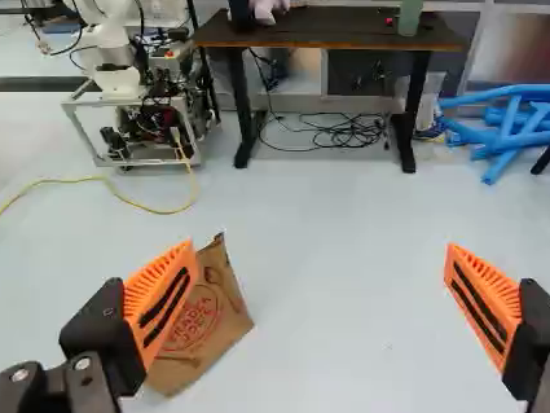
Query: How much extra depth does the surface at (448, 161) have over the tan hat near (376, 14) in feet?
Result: Tan hat not found.
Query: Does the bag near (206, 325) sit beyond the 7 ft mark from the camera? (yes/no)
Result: No.
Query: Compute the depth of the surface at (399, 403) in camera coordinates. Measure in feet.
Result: 2.7
